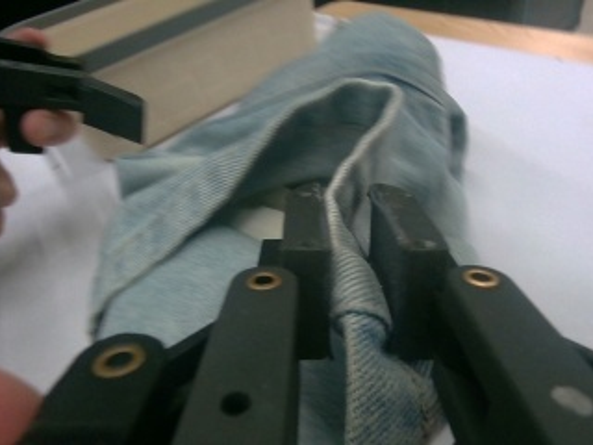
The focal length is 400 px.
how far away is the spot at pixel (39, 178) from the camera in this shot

35.9 cm.

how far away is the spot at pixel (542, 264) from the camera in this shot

18.9 cm.

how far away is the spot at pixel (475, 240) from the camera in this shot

20.8 cm.

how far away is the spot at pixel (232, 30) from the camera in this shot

34.7 cm.

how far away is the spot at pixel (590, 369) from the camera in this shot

5.1 cm.

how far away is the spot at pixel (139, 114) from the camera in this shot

21.5 cm.

